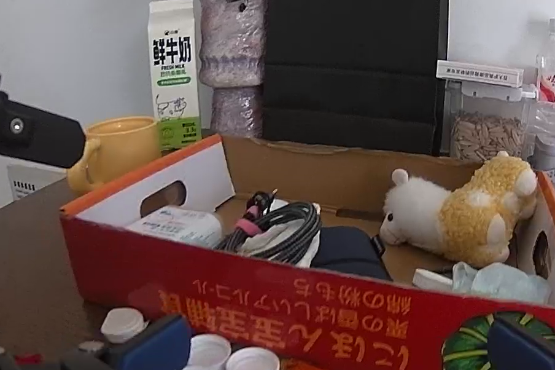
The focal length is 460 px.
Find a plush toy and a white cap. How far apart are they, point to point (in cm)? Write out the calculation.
Plush toy: pixel (467, 224), depth ≈ 33.1 cm
White cap: pixel (252, 368), depth ≈ 24.1 cm
Difference across the image ≈ 16.3 cm
Depth difference = 33.1 − 24.1 = 9.0 cm
Straight-line distance = √(difference across the image² + depth difference²) = √(16.3² + 9.0²) = 18.6 cm
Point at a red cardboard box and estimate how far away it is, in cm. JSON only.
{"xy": [399, 335], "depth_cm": 21.9}
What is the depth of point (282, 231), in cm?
34.4
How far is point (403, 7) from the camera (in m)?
0.55
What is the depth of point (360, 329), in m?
0.23
